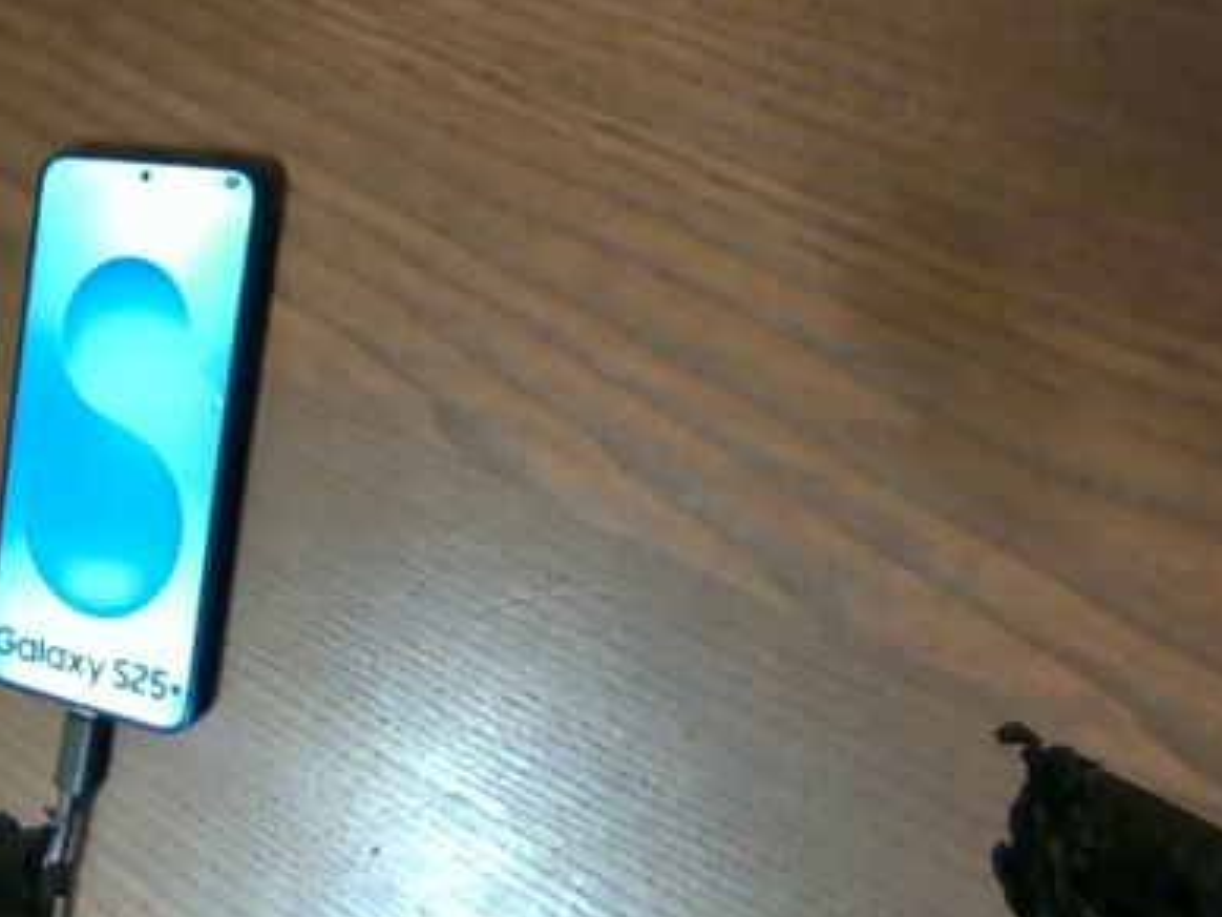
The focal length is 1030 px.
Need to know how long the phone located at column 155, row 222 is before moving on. About 15.8 centimetres.
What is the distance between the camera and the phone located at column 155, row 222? About 28.1 centimetres.
